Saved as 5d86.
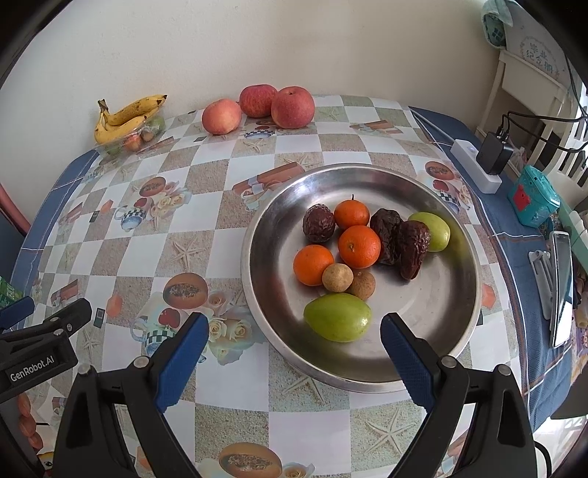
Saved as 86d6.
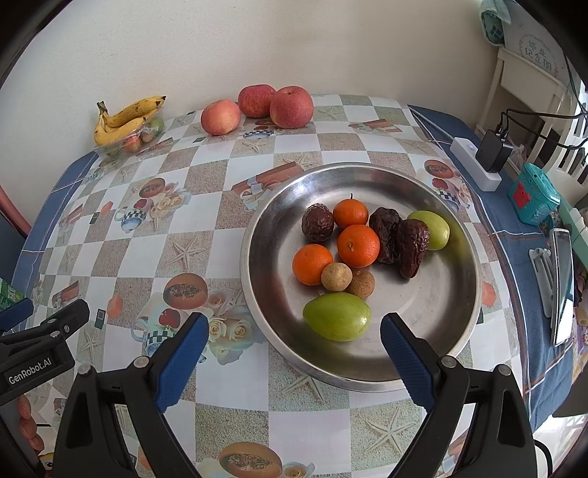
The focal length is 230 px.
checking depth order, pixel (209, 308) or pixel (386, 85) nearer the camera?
pixel (209, 308)
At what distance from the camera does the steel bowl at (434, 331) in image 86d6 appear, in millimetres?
170
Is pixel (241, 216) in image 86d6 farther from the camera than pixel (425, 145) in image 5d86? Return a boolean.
False
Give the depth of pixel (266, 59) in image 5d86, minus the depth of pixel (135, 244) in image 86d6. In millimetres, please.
103
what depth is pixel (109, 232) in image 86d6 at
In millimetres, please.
261
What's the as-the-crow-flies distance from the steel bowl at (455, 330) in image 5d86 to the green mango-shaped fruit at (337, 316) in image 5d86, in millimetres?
113
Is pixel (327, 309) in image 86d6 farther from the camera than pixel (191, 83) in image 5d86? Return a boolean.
False
